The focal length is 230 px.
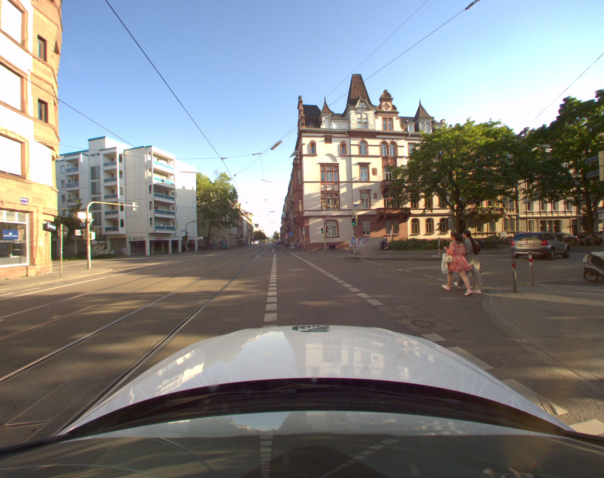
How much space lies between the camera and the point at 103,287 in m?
9.09

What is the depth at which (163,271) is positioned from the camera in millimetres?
14088

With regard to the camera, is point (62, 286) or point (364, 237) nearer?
point (62, 286)

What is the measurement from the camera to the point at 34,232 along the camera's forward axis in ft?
43.0

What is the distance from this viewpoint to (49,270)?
15.0 meters

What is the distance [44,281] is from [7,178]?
5.66m

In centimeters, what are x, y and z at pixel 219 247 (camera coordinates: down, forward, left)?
(231, 6537, 2318)

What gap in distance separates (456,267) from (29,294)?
14.2 m

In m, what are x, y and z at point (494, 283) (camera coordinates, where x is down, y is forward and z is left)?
(1.43, 7.31, -6.23)

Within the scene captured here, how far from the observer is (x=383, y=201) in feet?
111

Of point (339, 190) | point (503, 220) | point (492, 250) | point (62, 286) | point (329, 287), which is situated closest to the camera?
point (329, 287)

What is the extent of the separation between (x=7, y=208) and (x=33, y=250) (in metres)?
2.53

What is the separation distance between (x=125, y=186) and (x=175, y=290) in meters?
43.3

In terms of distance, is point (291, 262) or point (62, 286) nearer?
point (62, 286)

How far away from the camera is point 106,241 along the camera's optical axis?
41.7 meters

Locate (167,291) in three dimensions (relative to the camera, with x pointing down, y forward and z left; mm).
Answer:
(1704, 7802, 4469)

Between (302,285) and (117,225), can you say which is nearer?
(302,285)

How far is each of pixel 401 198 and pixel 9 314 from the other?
2964 cm

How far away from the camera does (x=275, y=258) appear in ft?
65.9

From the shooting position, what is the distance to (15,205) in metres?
12.2

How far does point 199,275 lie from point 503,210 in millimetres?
44043

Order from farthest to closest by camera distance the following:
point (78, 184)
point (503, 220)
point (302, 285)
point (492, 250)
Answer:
1. point (78, 184)
2. point (503, 220)
3. point (492, 250)
4. point (302, 285)

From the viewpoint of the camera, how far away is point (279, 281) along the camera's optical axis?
8.34 meters
